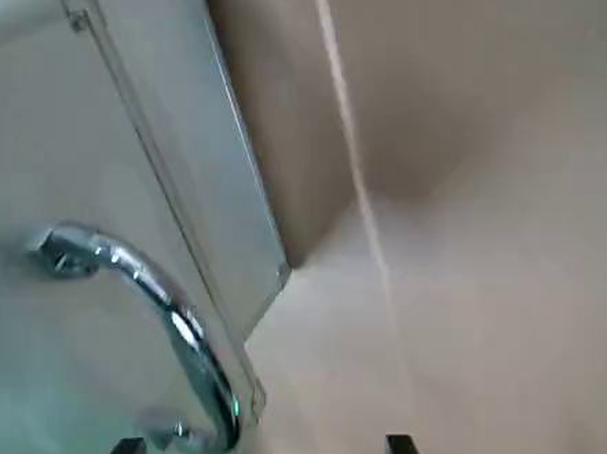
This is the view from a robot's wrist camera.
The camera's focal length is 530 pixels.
Question: How far is the spot at pixel (x=372, y=36) from where the picture was taken, in centimeters? Just the number.
Answer: 29.0

Question: For my depth test, please say which of the spot at pixel (x=91, y=191) and the spot at pixel (x=432, y=183) is the farther object.
Answer: spot at pixel (x=432, y=183)

Question: Please report the distance between the lens and the spot at pixel (x=526, y=447). I need it in centimeters. Just the number.
Answer: 42.5

Question: Which is closer to the camera if you compare the spot at pixel (x=0, y=85) and the spot at pixel (x=275, y=398)?
Answer: spot at pixel (x=0, y=85)

